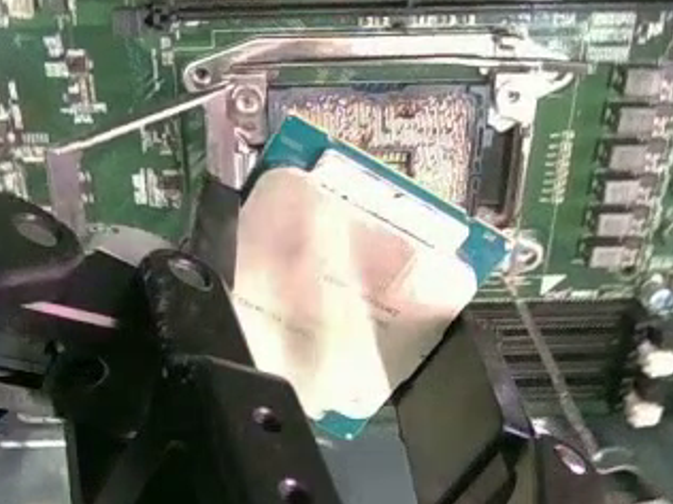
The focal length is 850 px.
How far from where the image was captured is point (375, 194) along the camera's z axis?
141 mm

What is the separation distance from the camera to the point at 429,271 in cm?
14.3

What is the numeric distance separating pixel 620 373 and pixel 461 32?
0.12 metres

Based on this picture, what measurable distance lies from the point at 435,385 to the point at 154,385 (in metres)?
0.07

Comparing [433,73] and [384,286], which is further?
[433,73]

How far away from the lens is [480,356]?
143mm

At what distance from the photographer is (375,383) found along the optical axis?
0.510ft

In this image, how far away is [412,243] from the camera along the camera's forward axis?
0.14m

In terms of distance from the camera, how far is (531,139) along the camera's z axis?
238 millimetres

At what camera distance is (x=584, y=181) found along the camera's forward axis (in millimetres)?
250

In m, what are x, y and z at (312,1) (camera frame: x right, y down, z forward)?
(-0.006, -0.063, 0.220)

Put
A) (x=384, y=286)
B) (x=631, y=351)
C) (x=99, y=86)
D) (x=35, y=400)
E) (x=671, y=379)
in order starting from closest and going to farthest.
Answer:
(x=35, y=400) → (x=384, y=286) → (x=99, y=86) → (x=631, y=351) → (x=671, y=379)

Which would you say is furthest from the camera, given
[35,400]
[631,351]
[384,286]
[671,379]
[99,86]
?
[671,379]

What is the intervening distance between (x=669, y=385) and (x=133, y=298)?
0.753 ft

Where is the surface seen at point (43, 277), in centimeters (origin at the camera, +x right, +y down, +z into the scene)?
(-3.5, 0.3, 9.9)

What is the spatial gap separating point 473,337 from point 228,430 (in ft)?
0.24

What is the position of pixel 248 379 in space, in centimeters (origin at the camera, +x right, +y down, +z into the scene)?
(-1.0, 1.4, 9.1)

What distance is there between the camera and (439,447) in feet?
0.46

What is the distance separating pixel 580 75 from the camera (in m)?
0.23

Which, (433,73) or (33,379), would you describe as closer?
(33,379)

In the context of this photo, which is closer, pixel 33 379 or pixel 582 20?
pixel 33 379

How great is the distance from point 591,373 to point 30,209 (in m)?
0.22

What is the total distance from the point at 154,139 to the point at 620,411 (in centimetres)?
16.9
